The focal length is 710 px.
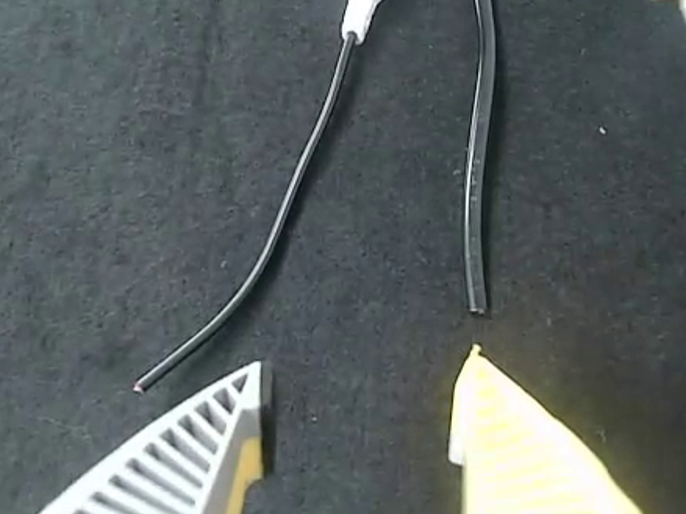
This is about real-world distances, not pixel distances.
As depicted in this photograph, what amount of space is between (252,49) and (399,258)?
0.092 metres

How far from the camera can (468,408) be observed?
116 millimetres

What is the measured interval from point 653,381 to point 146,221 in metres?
0.145

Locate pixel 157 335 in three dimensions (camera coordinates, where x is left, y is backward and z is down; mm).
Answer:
(52, -196, 22)

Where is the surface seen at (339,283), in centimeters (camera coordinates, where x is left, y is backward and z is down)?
(0.1, -19.7, 0.7)

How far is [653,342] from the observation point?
0.181 meters

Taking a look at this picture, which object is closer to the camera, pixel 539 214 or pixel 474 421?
pixel 474 421

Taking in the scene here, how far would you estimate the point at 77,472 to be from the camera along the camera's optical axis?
0.596 ft

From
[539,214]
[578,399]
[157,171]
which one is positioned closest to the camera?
[578,399]

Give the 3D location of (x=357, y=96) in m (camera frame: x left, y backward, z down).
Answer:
(-0.004, -0.224, -0.050)

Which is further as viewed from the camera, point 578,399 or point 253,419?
point 578,399

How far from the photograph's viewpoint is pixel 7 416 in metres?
0.190

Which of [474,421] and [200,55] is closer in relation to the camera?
[474,421]

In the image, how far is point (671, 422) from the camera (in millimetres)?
173

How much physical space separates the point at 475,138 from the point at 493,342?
6.3cm

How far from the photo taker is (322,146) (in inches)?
8.56

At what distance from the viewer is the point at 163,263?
0.675 ft

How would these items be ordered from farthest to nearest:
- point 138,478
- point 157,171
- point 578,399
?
1. point 157,171
2. point 578,399
3. point 138,478

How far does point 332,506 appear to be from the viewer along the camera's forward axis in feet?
0.564

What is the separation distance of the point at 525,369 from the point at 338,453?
0.169 feet

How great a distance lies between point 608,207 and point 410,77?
72 millimetres

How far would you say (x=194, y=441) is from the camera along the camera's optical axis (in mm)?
104

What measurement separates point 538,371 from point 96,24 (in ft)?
0.622
